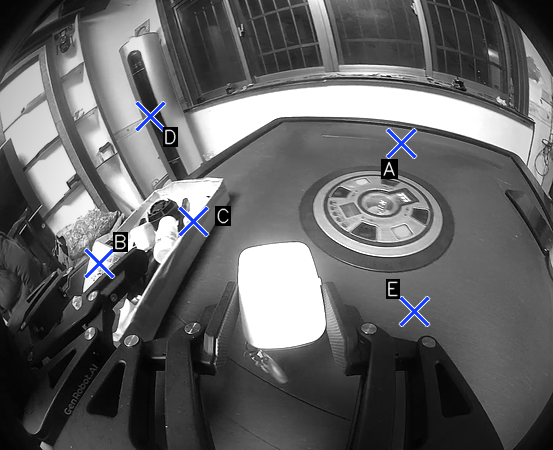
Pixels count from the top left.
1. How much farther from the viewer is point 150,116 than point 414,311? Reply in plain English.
Compared with point 414,311, point 150,116 is farther from the lens by 1.248 m.
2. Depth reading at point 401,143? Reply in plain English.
Looking through the camera, point 401,143 is about 0.409 m away.
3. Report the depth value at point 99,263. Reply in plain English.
Along the camera's viewing axis, point 99,263 is 0.093 m out.
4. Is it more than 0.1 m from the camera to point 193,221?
Yes
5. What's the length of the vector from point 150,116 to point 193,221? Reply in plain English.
The estimated distance from point 193,221 to point 150,116 is 1.835 m.
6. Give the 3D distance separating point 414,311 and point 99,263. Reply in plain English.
As the crow flies, point 414,311 to point 99,263 is 0.249 m.
